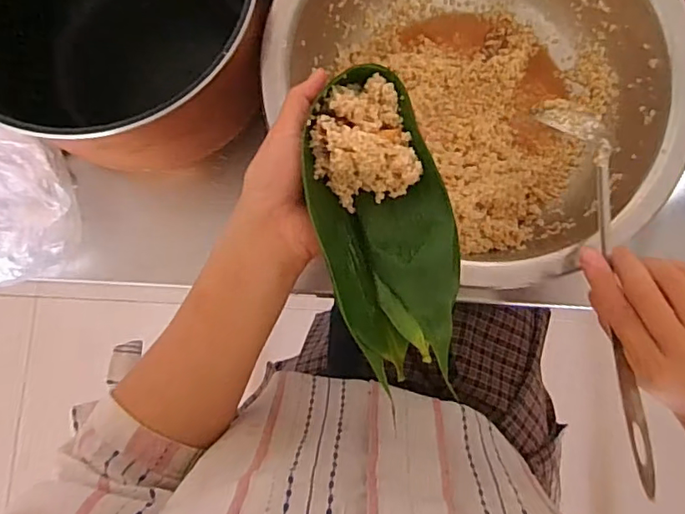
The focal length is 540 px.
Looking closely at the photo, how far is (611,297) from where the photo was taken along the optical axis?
312mm

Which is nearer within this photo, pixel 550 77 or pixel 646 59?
pixel 646 59

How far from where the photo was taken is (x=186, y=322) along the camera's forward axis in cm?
32.4

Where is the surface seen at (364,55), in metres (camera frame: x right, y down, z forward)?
(0.022, -0.185, 0.485)

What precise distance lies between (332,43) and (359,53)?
0.031m

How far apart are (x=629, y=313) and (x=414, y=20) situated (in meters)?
0.335

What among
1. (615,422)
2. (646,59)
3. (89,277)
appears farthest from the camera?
(615,422)

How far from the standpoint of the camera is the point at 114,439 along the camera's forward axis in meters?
0.328

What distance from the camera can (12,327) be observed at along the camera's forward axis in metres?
1.995

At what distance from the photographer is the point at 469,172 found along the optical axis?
43.0cm

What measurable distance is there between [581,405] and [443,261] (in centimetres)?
91.6

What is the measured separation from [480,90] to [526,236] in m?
0.146

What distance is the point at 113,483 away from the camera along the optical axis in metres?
0.314

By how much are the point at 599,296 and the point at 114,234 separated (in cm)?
44.6

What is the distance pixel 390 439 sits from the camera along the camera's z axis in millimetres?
333

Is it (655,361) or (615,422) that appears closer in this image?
(655,361)

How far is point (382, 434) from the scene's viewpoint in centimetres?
33.7

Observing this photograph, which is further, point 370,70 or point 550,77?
point 550,77

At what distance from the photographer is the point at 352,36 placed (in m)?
0.480

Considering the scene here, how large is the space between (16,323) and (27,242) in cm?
180.6

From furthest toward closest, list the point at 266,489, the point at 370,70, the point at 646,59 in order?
1. the point at 646,59
2. the point at 370,70
3. the point at 266,489

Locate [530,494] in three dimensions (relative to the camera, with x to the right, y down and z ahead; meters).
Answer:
(0.110, 0.137, 0.306)

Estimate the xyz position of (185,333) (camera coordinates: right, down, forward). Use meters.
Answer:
(-0.089, 0.043, 0.322)
